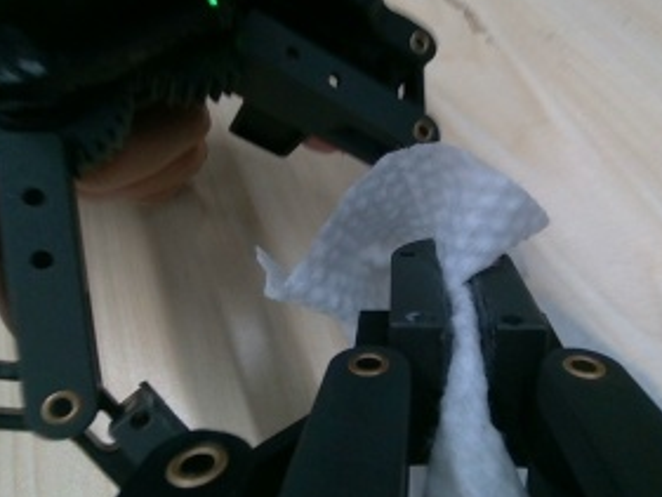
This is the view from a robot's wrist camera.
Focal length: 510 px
[INFO] more remote of the surface at (215,97) and the surface at (201,302): The surface at (201,302)
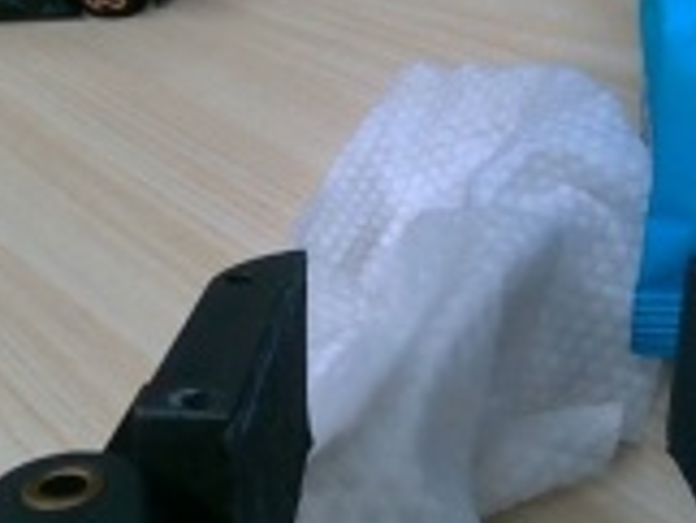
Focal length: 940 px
[INFO] more remote of the surface at (577,209) and the surface at (265,92): The surface at (265,92)
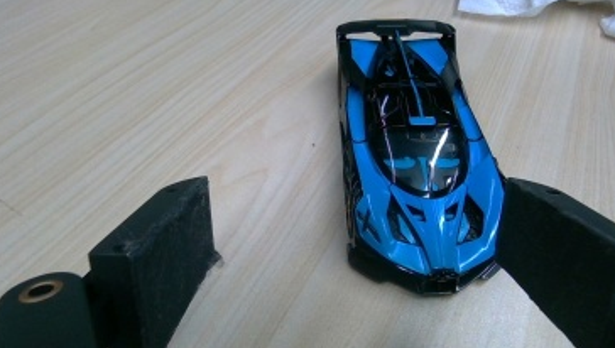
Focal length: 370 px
[INFO] more remote of the surface at (370,323) and the surface at (32,173): The surface at (32,173)
